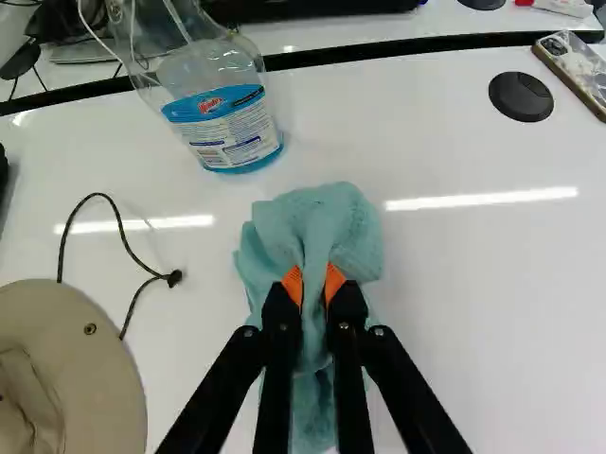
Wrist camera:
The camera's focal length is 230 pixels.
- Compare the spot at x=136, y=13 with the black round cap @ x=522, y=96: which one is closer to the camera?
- The spot at x=136, y=13, it seems.
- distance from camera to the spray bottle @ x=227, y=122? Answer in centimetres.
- Depth: 21.8 cm.
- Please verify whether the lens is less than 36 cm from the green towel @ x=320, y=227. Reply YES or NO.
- YES.
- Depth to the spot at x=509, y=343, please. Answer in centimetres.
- Roughly 22.9 cm from the viewpoint.
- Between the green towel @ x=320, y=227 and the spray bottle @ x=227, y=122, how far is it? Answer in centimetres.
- Best guess: 15.0 cm.
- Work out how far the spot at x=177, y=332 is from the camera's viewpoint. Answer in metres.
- The depth is 0.251 m.
